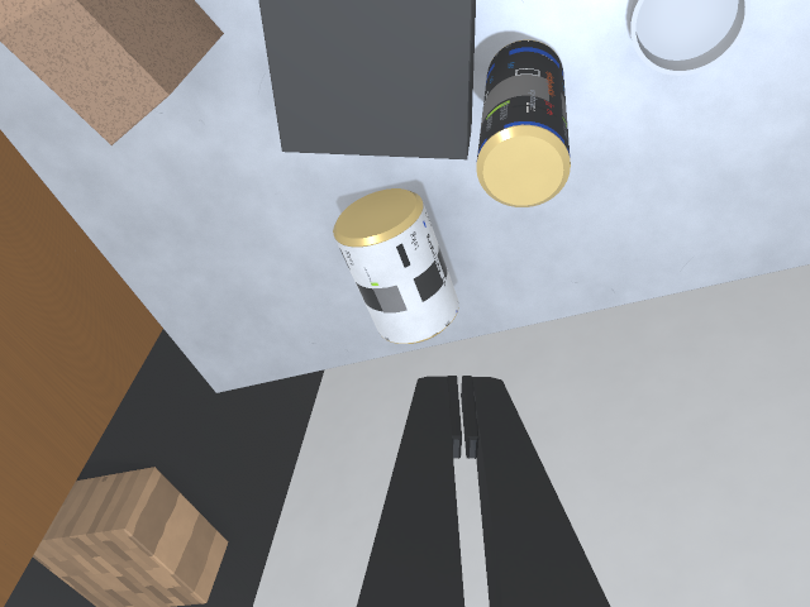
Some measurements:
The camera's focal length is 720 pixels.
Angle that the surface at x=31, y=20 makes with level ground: 0°
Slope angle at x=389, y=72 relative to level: 0°
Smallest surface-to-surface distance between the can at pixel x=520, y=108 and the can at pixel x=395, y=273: 0.087 m
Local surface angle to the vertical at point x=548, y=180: 90°
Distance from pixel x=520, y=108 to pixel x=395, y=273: 0.179 m
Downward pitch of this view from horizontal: 49°
